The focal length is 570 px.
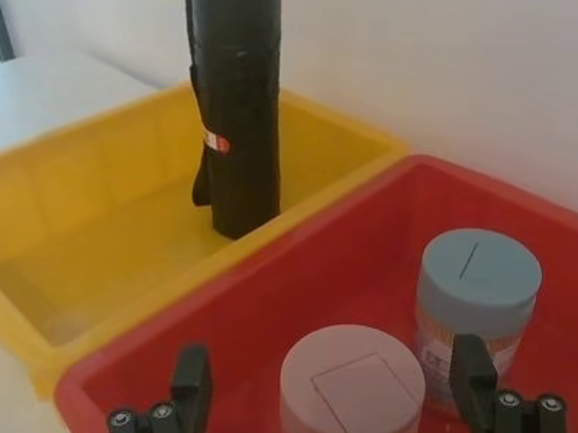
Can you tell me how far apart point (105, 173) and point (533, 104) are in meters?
0.274

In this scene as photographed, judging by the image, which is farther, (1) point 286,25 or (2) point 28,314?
(1) point 286,25

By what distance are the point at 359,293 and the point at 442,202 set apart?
0.233ft

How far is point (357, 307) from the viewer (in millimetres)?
324

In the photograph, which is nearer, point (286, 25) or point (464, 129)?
point (464, 129)

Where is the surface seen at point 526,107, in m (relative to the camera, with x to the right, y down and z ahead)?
(0.137, -0.063, 0.327)

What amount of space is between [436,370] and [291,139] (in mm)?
201

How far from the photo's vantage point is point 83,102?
0.541 metres

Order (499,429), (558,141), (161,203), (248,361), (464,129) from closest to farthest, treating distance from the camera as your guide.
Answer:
(499,429)
(248,361)
(558,141)
(464,129)
(161,203)

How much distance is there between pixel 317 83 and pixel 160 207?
15.0 cm

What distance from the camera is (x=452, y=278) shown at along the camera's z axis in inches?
8.94

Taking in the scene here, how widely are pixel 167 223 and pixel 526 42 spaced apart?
0.249 m

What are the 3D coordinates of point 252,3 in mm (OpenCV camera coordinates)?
(-17, -103, 283)

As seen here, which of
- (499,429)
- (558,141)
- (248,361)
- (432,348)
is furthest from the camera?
(558,141)

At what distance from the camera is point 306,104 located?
1.262 ft

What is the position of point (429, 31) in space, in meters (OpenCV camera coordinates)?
(0.086, -0.113, 0.351)

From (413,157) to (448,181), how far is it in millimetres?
26

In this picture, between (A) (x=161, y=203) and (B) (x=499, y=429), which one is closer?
(B) (x=499, y=429)

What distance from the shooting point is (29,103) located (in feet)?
1.780

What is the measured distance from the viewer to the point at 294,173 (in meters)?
0.404

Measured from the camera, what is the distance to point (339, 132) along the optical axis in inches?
14.32

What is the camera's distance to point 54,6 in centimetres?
69.1

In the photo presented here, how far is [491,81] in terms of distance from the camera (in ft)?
1.103
